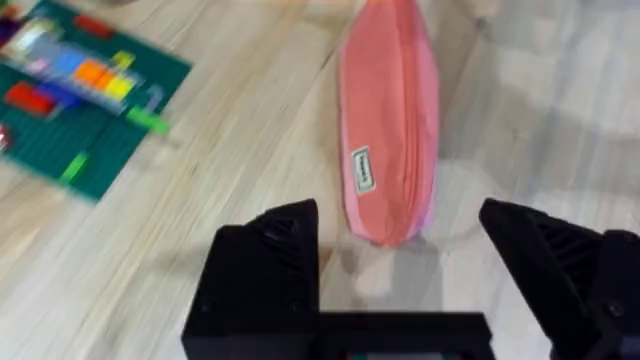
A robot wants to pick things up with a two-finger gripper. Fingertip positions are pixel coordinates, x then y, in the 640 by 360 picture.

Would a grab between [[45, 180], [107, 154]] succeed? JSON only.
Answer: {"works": false, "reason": "slips"}

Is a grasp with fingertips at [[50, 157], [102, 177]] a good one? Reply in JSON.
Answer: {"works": true}

